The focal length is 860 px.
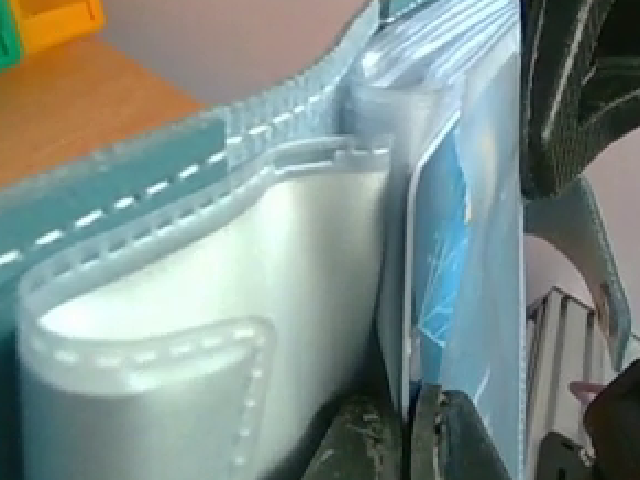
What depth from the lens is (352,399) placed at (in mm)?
90

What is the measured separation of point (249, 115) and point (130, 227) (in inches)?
0.69

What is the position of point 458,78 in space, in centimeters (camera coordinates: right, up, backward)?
(1.7, 2.0, -10.2)

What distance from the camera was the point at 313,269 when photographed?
0.289 feet

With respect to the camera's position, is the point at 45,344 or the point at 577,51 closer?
the point at 45,344

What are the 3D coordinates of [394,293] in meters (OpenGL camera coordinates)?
(0.008, -0.006, -0.097)

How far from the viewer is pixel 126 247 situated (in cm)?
7.1

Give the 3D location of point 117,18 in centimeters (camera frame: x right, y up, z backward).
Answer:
(-19.9, 21.9, -85.0)

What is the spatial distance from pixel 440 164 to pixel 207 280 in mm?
35

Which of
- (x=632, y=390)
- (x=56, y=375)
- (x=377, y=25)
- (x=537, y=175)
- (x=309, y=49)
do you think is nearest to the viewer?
(x=56, y=375)

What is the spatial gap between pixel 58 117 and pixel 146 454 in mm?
668

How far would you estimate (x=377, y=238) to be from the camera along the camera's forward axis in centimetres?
9.4

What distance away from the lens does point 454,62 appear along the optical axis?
103 millimetres

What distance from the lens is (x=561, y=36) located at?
0.136 meters

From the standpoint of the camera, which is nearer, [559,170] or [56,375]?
[56,375]

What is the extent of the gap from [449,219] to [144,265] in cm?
4.4

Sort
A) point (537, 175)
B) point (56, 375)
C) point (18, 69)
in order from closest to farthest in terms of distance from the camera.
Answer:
point (56, 375) → point (537, 175) → point (18, 69)

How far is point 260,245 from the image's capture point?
8.2cm

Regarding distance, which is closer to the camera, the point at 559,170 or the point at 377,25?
the point at 377,25

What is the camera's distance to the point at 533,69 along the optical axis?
0.135 meters

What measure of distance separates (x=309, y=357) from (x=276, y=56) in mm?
750

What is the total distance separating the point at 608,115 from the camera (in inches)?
6.17
